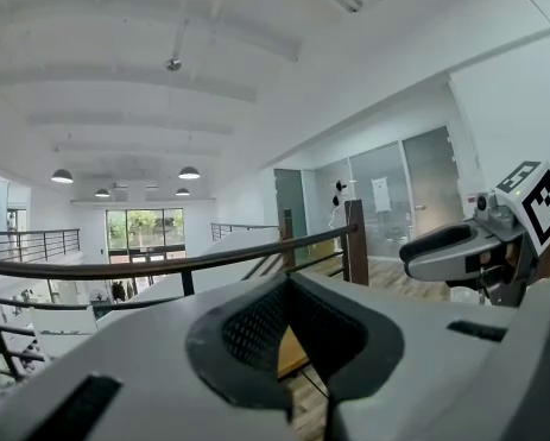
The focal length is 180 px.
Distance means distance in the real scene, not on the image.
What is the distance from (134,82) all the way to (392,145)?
5.32 metres

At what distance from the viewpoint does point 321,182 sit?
499.5cm

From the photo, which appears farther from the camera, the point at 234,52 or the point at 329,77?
the point at 234,52

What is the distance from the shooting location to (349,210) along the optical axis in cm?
194.4

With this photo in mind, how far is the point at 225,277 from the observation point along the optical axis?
2608 millimetres

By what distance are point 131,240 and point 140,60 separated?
259.97 inches

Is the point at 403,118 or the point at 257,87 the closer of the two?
the point at 403,118

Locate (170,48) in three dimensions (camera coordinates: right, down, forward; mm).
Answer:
(-1726, -2599, 1815)

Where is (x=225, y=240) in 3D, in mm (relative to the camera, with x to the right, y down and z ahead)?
(-740, 310, 2675)

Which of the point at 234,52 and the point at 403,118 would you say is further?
the point at 403,118

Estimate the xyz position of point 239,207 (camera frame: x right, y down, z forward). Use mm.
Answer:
(-1080, -381, 5413)

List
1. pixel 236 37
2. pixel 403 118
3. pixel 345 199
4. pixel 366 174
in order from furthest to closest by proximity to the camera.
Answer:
pixel 345 199 > pixel 366 174 > pixel 403 118 > pixel 236 37

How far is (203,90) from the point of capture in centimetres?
288.2

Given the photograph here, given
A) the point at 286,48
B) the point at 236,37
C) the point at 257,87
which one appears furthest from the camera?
the point at 257,87

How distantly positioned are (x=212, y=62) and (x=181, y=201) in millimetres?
5516

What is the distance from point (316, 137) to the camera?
223.1 cm

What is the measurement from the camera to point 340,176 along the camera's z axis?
4402mm

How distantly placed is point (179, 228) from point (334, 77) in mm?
7518

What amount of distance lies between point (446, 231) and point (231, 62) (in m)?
3.60

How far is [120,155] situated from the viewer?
4967 millimetres

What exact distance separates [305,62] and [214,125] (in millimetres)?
3265

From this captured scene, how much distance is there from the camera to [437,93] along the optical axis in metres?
1.55

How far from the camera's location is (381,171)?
342.1cm
